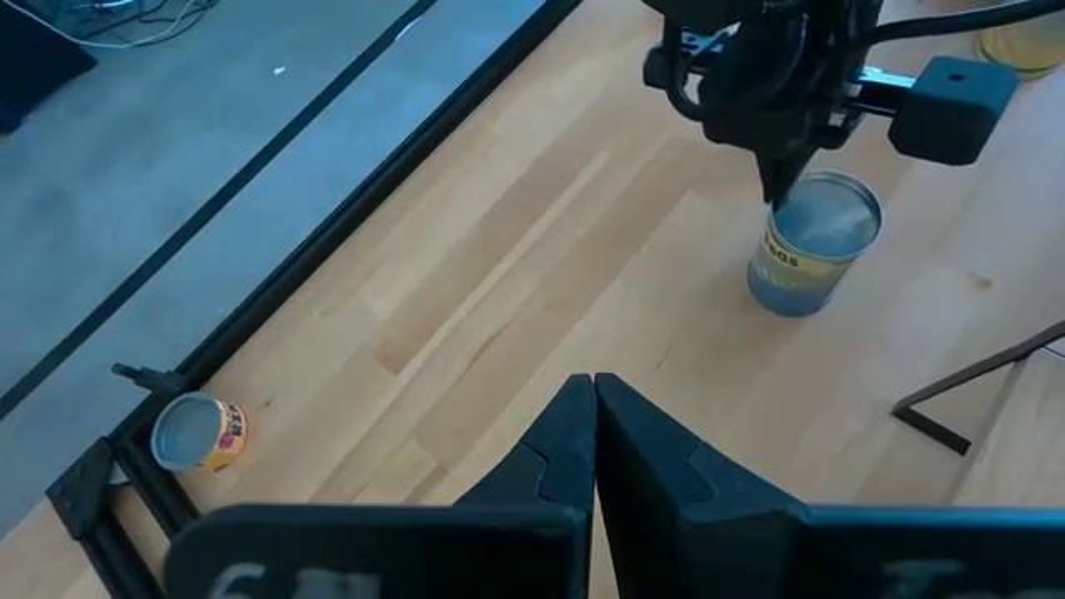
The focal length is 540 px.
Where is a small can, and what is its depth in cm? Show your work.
Position in the image: (826, 223)
Edge pixels: (763, 305), (856, 180)
Apparent size = √((856 − 763)² + (305 − 180)²) = 156 px
Physical size ≈ 11.2 cm
Distance = focal length × physical size ÷ apparent size = 540 × 11.2 ÷ 156 = 38.8 cm
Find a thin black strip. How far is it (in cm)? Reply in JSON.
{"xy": [50, 363], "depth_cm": 163.4}
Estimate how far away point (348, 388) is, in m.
0.47
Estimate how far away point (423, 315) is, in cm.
48.7
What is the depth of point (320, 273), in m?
0.53
